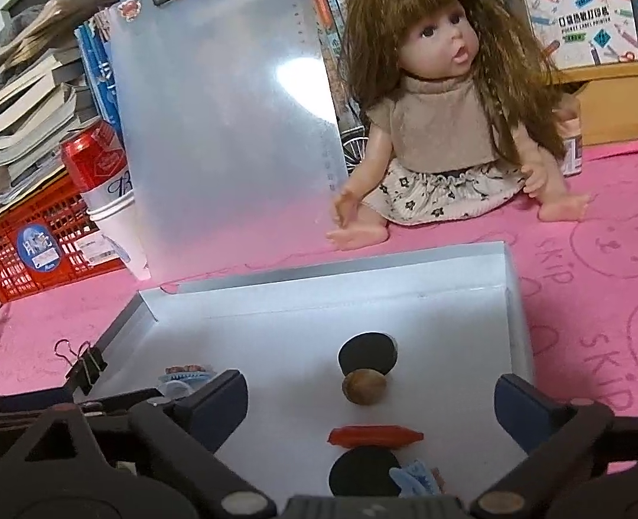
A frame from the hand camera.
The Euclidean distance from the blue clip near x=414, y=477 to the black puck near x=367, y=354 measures 93 mm.
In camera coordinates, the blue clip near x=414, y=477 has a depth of 159 mm.
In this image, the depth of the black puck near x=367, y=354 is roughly 245 mm.
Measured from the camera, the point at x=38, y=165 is 459 mm away.
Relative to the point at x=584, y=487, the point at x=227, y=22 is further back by 341 mm.
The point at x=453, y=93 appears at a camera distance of 320 mm.
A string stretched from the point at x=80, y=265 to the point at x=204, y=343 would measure 352 mm.
